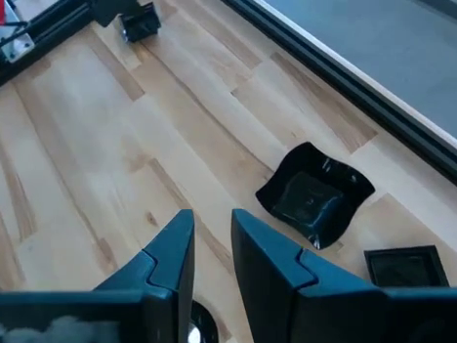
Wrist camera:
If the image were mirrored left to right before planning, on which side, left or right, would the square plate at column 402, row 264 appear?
left
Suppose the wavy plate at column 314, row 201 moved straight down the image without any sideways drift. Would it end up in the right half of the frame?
yes
